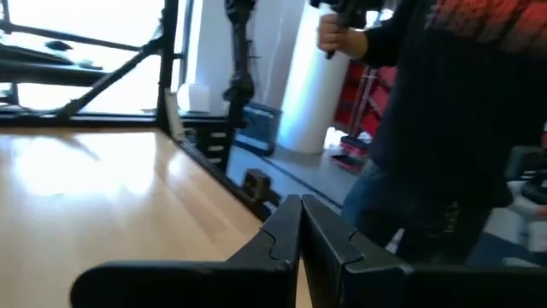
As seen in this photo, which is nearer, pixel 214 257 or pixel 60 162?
pixel 214 257

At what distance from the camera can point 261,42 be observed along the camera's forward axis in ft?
11.01

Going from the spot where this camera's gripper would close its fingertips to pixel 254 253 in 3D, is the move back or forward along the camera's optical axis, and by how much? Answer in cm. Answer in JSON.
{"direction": "back", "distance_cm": 4.9}

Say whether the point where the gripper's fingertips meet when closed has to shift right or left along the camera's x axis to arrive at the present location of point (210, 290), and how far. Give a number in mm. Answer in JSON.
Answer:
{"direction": "left", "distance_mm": 19}

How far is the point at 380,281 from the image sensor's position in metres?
0.04

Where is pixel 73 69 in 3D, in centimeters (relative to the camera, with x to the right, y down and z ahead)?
(-70.2, -30.2, 95.0)

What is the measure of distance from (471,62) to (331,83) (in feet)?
9.43

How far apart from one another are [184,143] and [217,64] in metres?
2.97

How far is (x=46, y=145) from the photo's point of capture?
0.53m

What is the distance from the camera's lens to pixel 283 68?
11.564ft

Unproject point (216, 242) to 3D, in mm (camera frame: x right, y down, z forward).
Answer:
(-80, 115, 371)

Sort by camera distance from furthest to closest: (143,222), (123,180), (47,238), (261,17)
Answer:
(261,17), (123,180), (143,222), (47,238)

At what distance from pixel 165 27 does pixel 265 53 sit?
2.90 m

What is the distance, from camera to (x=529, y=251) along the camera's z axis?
44.10 inches

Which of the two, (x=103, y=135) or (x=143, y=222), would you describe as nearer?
(x=143, y=222)

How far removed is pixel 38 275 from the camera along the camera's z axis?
0.880 feet

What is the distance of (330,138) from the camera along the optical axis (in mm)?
3809

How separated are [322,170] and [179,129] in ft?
8.13

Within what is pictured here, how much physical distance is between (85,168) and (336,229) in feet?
1.75

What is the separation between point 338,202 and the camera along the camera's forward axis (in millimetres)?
2425

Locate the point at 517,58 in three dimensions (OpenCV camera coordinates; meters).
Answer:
(0.400, -0.163, 0.454)

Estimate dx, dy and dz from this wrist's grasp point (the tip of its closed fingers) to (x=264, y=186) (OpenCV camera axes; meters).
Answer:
(-0.029, 0.031, 0.351)

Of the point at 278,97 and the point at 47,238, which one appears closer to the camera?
the point at 47,238

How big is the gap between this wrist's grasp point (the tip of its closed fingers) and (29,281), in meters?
0.30

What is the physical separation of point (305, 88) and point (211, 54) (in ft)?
3.96

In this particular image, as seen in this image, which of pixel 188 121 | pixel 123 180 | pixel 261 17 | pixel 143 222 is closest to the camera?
pixel 143 222

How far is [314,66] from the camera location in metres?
3.17
